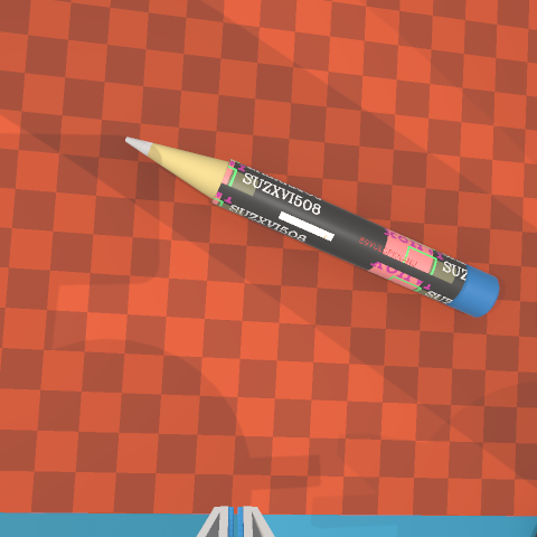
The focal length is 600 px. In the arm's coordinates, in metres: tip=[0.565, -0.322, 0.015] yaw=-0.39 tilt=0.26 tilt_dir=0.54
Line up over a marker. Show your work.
Marker: at (330, 228)
Where the gripper would land: (204, 446)
Offset right in the picture ≈ 0.037 m
Offset up in the picture ≈ 0.069 m
Picture right, in the arm's axes = (cos(yaw), sin(yaw)) = (cos(-0.39), sin(-0.39)) = (0.925, -0.380)
Picture up, in the arm's axes = (-sin(yaw), cos(yaw)) = (0.380, 0.925)
Move = offset right × picture right + offset up × picture up = 0.037 × (0.925, -0.380) + 0.069 × (0.380, 0.925) = (0.060, 0.050) m
Target = tip + move = (0.565, -0.322) + (0.060, 0.050) = (0.625, -0.272) m
Distance to move = √(0.060² + 0.050²) = 0.078 m
Lined up to begin with (within 0.02 m)? 0.078 ≥ 0.02, so no
